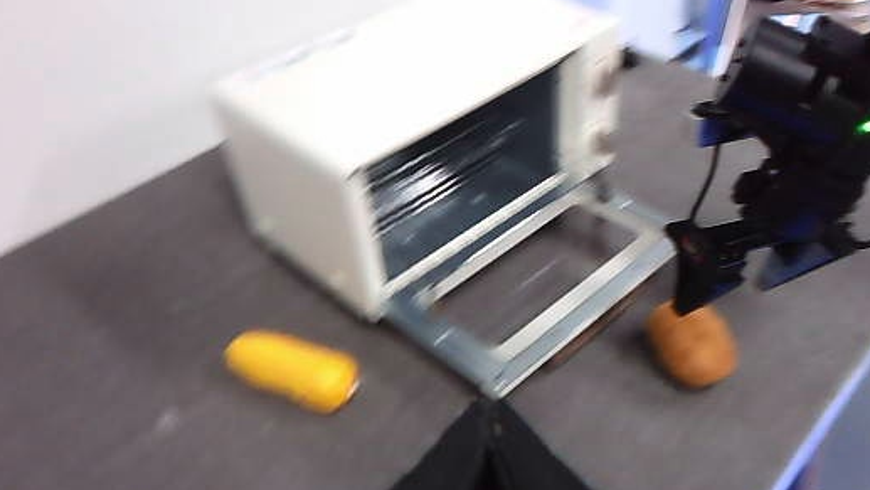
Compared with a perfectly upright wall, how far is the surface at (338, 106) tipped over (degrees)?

90°

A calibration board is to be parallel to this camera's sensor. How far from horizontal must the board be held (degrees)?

49°

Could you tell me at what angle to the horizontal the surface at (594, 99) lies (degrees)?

88°

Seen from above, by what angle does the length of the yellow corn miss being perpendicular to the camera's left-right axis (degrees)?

55°

